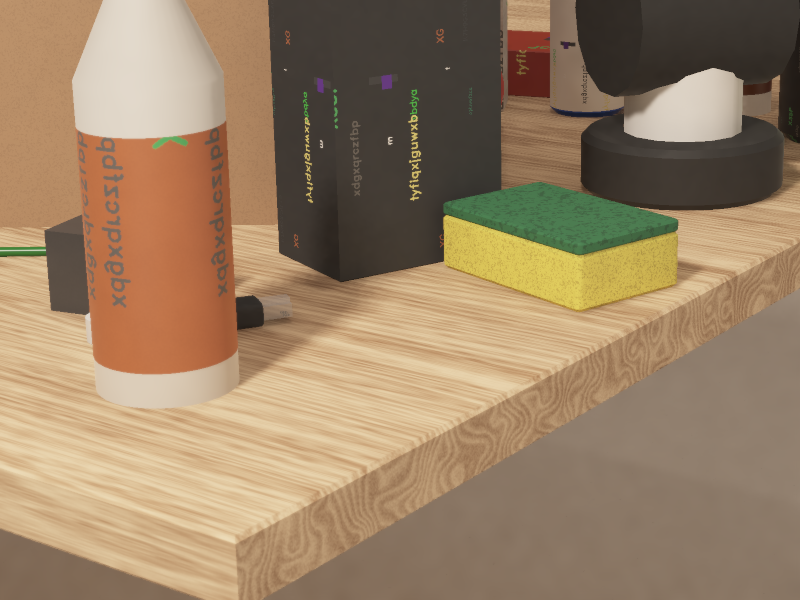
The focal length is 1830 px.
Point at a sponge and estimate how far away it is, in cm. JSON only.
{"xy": [561, 245], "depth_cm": 86.4}
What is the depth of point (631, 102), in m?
1.063
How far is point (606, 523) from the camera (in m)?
2.335
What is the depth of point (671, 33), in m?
1.011
